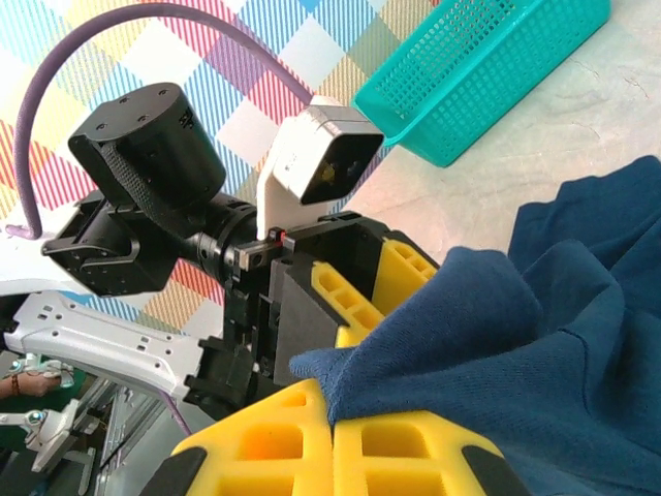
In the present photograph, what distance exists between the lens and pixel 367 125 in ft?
0.638

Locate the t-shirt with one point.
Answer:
(537,342)

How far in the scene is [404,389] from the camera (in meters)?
0.080

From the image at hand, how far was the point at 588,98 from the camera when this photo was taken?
18.26 inches

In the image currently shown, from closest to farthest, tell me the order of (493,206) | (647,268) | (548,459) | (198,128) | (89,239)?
(548,459)
(198,128)
(89,239)
(647,268)
(493,206)

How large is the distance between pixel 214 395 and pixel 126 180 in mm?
319

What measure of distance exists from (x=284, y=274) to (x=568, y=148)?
413mm

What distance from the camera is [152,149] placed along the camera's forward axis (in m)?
0.205

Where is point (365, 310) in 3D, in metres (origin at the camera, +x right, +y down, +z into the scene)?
(0.017, 0.026, 0.173)

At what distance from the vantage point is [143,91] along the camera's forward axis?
0.227m

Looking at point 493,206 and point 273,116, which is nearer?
point 493,206

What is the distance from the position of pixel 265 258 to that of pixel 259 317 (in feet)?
0.095

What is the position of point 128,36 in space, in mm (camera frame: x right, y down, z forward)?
(-294, -317, 600)

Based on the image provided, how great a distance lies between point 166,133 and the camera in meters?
0.205

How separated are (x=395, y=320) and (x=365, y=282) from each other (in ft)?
0.492

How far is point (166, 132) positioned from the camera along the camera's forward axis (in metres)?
0.205

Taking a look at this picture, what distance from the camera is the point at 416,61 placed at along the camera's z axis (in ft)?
2.273

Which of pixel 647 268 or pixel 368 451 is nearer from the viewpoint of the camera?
pixel 368 451
